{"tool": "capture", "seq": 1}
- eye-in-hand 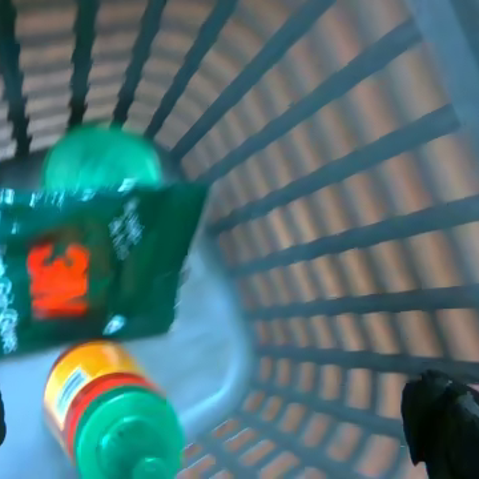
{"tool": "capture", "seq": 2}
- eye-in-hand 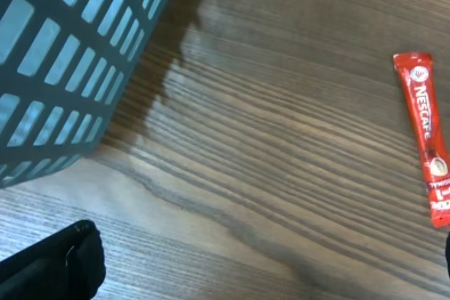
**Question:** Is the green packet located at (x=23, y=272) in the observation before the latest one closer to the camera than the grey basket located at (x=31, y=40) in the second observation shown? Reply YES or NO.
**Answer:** NO.

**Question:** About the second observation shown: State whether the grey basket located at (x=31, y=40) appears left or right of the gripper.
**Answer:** left

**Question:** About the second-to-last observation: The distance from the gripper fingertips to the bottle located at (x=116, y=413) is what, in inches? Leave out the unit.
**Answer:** 3.0

